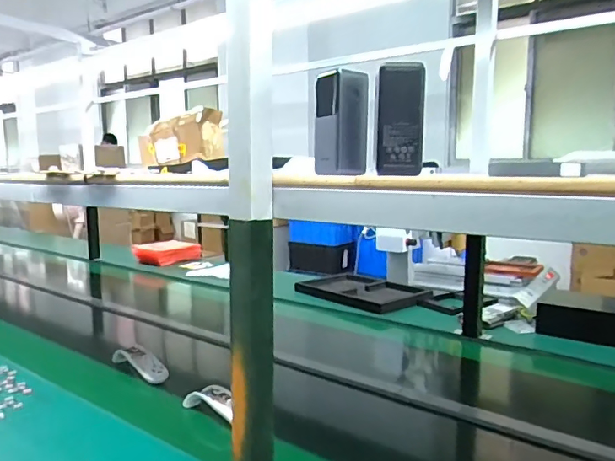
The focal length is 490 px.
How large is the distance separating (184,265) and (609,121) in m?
2.116

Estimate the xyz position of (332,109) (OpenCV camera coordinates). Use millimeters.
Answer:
(31, -150, 603)

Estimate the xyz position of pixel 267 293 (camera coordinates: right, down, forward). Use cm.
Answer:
(-5.2, 8.1, 62.5)

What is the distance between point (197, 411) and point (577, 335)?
1091mm

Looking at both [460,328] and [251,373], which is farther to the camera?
[460,328]

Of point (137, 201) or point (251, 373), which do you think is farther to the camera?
point (137, 201)

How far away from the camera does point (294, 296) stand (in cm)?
193.8

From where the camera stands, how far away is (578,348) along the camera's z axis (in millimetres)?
1297

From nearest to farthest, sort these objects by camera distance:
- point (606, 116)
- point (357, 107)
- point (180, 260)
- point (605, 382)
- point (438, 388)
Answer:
point (357, 107) → point (605, 382) → point (438, 388) → point (180, 260) → point (606, 116)

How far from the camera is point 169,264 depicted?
7.064 ft

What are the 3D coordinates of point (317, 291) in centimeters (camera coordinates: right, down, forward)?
(3.5, 20.7, 167.5)

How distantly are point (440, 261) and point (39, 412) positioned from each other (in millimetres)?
1640

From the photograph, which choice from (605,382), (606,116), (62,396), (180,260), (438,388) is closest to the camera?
(62,396)

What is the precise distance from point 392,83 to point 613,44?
219.0cm

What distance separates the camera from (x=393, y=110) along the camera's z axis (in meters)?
0.544

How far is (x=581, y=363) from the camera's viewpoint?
125.7cm

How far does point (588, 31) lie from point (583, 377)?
1.772m

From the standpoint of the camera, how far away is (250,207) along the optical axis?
1.934ft

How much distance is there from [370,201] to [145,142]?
1.400m

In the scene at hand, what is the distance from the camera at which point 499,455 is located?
59.16 inches

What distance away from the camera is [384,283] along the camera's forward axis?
1.759m

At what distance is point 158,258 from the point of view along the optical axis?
2137mm

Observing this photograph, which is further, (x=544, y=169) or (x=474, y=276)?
(x=474, y=276)
